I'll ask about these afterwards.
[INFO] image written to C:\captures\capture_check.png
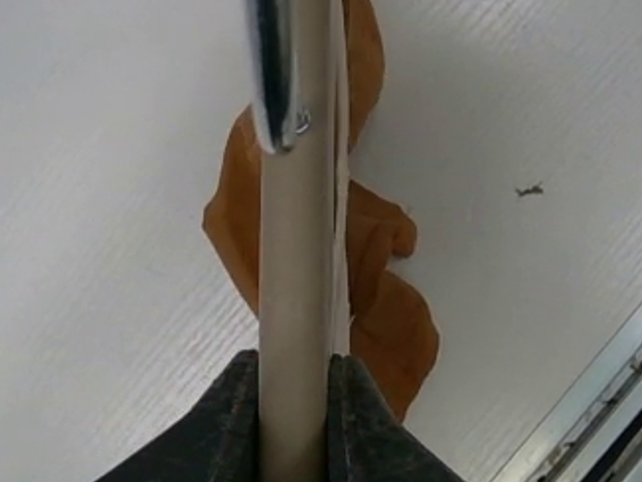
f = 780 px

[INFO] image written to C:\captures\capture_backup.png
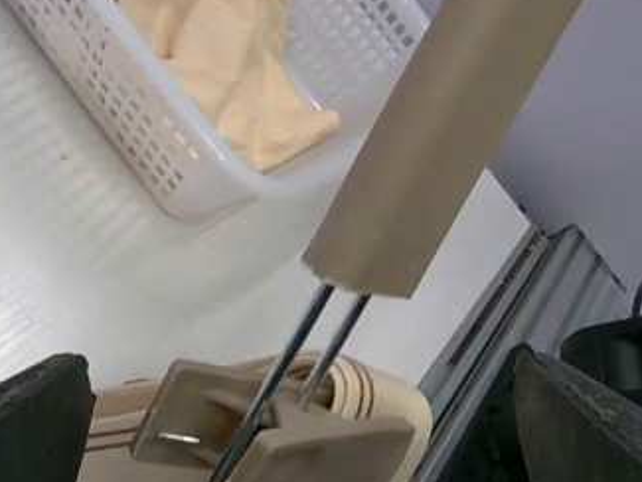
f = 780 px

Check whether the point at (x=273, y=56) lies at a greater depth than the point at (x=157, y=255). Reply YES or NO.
YES
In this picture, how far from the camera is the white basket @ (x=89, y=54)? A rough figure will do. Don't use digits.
Seventeen inches
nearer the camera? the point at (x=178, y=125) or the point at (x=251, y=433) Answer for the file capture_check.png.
The point at (x=251, y=433)
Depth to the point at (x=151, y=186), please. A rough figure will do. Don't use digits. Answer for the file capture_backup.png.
Eighteen inches
